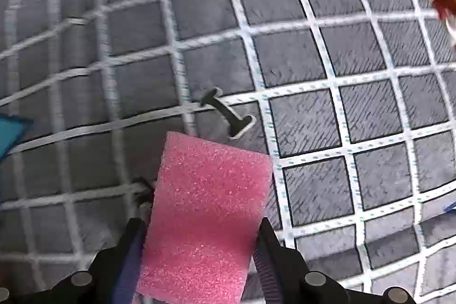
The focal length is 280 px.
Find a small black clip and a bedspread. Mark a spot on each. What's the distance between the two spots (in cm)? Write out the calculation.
Small black clip: pixel (227, 112), depth ≈ 12.2 cm
Bedspread: pixel (334, 44), depth ≈ 11.8 cm
Gap in the image plane ≈ 6.2 cm
Depth gap = 12.2 − 11.8 = 0.4 cm
Total distance = √(gap in the image plane² + depth gap²) = √(6.2² + 0.4²) = 6.2 cm
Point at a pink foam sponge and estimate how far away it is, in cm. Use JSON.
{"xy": [205, 219], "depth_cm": 10.8}
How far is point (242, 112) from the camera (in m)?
0.122
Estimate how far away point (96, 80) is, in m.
0.128
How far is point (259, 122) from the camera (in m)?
0.120
